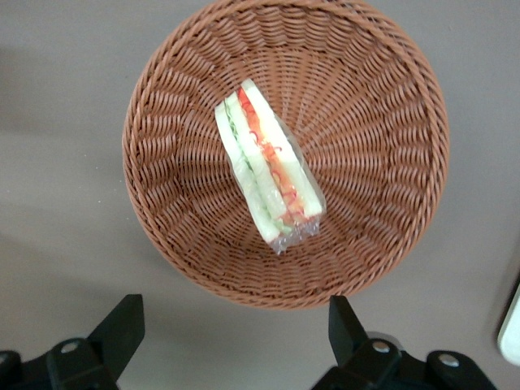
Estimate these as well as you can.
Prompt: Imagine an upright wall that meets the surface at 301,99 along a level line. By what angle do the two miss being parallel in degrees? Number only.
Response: 83

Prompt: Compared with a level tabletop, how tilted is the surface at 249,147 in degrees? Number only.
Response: 46

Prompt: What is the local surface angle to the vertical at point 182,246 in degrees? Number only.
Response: 32

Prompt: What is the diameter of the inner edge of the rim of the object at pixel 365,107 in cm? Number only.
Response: 27

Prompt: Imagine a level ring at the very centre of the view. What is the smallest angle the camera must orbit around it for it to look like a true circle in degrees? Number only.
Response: 15

